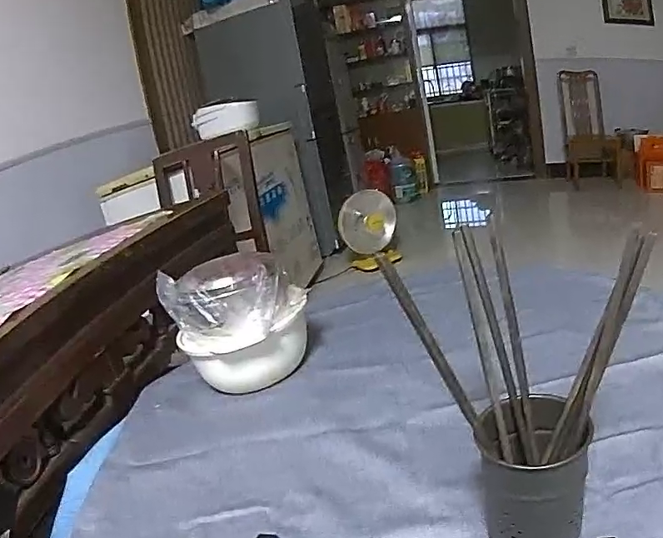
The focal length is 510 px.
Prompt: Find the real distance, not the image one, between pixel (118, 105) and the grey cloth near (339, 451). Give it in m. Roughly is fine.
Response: 2.4

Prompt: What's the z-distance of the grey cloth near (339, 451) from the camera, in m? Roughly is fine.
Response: 0.5

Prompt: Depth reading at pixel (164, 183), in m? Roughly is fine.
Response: 1.8

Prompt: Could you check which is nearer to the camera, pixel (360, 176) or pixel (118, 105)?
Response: pixel (118, 105)

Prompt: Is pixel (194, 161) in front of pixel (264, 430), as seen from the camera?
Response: No.

